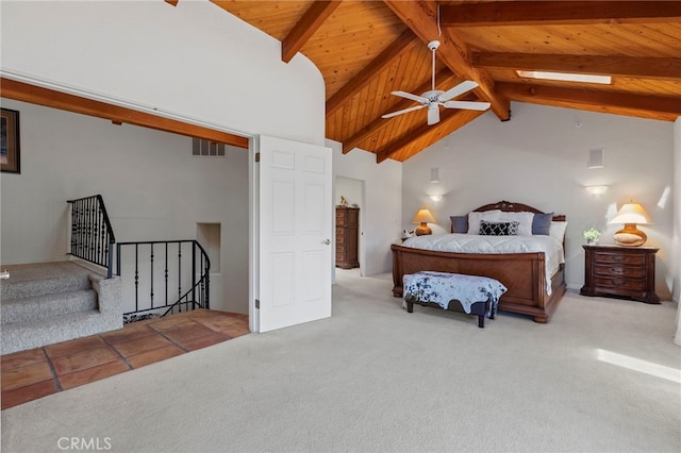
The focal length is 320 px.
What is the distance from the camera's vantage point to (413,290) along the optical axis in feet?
13.3

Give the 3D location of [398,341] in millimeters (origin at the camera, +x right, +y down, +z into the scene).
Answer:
(570, 1135, 3141)

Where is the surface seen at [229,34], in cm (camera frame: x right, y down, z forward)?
(-107, -185, 308)

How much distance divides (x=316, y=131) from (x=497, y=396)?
3.28 m

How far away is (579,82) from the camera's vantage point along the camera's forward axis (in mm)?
4656

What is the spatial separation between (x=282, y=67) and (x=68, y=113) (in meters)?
3.55

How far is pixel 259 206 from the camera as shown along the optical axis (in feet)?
10.9

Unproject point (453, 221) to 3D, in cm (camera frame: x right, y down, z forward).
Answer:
(243, -10, 684)

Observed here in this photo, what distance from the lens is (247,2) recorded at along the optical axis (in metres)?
2.99

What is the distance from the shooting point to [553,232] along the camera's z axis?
5699 mm

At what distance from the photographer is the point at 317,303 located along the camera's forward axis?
383 cm

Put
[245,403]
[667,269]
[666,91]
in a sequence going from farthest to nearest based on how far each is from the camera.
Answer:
[667,269] > [666,91] > [245,403]

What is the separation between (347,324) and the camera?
3650 mm

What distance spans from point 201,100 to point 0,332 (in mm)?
2580

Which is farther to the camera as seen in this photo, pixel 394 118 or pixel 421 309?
pixel 394 118

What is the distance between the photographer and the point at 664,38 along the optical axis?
9.92 feet

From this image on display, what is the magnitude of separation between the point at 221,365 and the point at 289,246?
138 centimetres

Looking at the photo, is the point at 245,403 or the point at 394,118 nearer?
the point at 245,403

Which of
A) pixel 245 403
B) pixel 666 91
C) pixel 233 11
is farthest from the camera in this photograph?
pixel 666 91

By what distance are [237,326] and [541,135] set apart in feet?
20.6

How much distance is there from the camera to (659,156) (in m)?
5.02

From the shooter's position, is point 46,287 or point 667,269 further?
point 667,269

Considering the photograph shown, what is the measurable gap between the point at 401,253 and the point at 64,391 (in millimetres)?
4081
